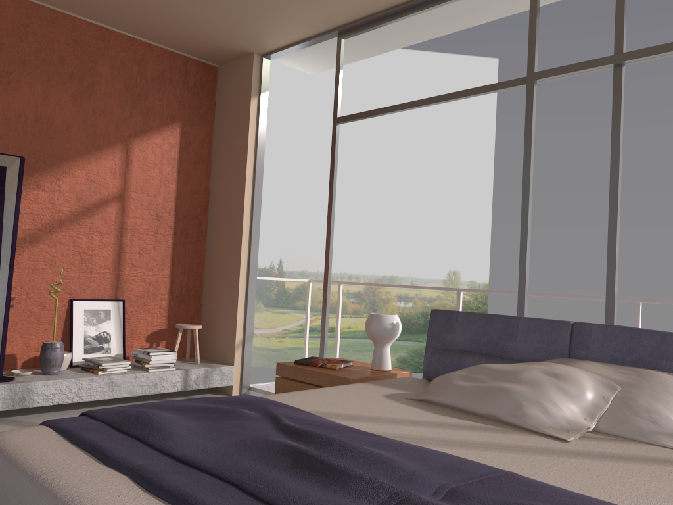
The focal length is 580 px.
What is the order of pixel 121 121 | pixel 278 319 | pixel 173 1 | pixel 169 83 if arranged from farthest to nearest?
pixel 278 319
pixel 169 83
pixel 121 121
pixel 173 1

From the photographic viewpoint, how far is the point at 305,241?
22.3m

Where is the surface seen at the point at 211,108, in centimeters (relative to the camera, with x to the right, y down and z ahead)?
(-124, -142, 575)

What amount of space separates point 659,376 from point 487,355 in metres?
0.83

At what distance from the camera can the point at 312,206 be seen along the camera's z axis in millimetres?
22426

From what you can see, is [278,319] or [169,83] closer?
[169,83]

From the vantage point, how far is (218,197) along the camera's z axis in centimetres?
563

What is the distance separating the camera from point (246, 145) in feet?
17.6

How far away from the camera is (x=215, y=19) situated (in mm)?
4747

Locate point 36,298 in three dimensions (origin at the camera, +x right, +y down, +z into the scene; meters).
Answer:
(-2.37, 0.36, 4.61)

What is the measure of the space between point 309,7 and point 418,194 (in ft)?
61.6

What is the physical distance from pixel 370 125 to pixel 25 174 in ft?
62.8

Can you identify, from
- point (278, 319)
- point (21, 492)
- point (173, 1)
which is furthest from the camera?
point (278, 319)

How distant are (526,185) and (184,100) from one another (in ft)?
11.3

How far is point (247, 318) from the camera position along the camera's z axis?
533 cm

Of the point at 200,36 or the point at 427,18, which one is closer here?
the point at 427,18

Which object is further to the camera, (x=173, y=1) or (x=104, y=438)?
(x=173, y=1)

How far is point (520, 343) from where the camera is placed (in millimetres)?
3018

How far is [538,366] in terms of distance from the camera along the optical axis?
2.48 m

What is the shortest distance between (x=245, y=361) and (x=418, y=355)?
1802 cm

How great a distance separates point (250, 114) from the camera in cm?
538

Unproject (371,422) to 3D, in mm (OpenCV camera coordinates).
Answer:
(133, 641, 2198)

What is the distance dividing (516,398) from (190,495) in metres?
1.44
